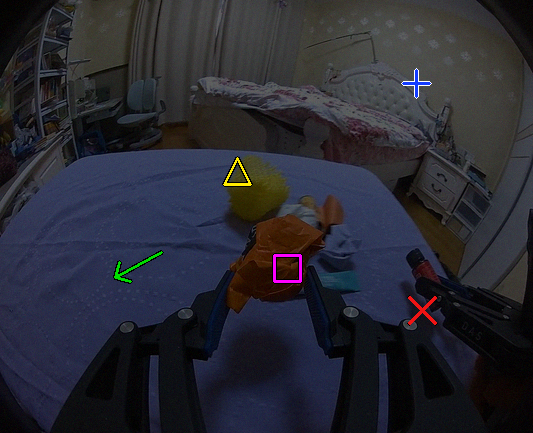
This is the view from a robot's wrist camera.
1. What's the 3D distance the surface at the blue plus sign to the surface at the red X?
~264.3 cm
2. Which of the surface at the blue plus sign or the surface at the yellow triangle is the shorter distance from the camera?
the surface at the yellow triangle
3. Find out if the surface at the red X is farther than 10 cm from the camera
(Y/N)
Y
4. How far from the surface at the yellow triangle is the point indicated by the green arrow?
~17.8 cm
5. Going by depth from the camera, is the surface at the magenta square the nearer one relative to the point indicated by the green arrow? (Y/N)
Y
